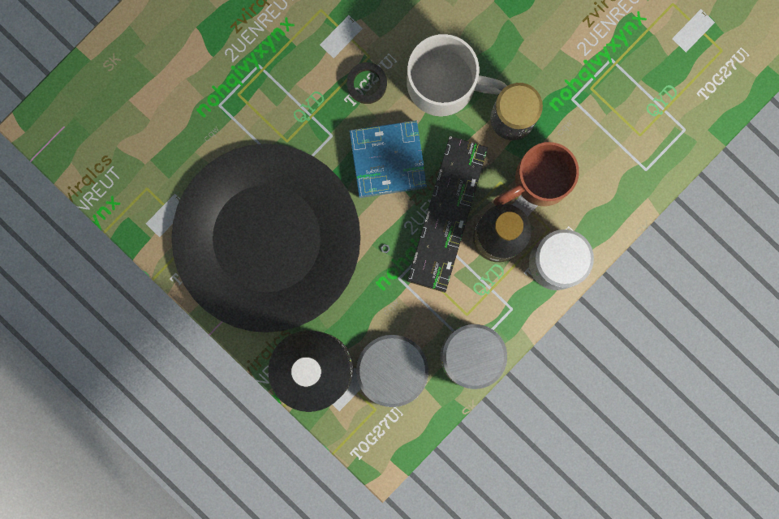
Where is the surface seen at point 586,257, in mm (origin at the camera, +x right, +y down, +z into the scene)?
(223, -2, 2312)

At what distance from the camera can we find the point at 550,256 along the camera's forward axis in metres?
2.312

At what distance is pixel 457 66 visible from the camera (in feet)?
8.005

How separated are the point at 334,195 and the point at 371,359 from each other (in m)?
0.201

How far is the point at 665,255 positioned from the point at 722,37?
0.944m

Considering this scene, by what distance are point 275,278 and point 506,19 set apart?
417mm

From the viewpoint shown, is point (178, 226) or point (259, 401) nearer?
point (178, 226)

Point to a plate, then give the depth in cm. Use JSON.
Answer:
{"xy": [265, 238], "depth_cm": 243.1}

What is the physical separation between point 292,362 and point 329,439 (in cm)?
29.8

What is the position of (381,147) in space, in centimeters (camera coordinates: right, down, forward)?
(-0.9, -13.2, 240.8)

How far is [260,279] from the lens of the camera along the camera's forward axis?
2.429 m

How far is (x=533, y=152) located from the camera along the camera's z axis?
2.405m

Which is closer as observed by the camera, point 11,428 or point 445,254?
point 445,254

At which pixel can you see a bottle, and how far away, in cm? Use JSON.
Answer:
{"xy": [310, 371], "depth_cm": 211.7}

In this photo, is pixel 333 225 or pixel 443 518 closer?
pixel 333 225

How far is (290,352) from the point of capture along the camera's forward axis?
85.24 inches

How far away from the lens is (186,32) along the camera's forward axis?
244.6cm

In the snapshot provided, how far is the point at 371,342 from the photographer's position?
2.398 metres

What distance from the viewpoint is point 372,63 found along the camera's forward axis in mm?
2425
